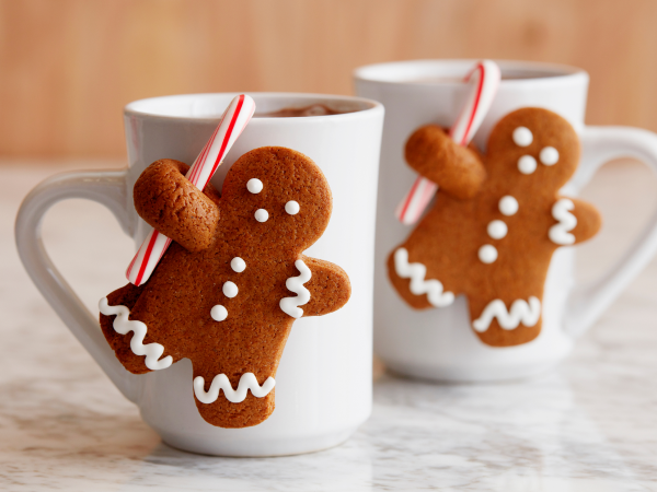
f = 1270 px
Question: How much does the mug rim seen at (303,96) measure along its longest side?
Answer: The physical length of the mug rim seen at (303,96) comes to roughly 0.08 m.

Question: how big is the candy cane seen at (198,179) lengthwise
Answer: The longest measurement of the candy cane seen at (198,179) is around 0.06 m.

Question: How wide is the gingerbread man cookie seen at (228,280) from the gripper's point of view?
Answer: Measured across, the gingerbread man cookie seen at (228,280) comes to 0.07 m.

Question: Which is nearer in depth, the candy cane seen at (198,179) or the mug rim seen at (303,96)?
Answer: Comparing the candy cane seen at (198,179) and the mug rim seen at (303,96), the smaller distance from the camera belongs to the candy cane.

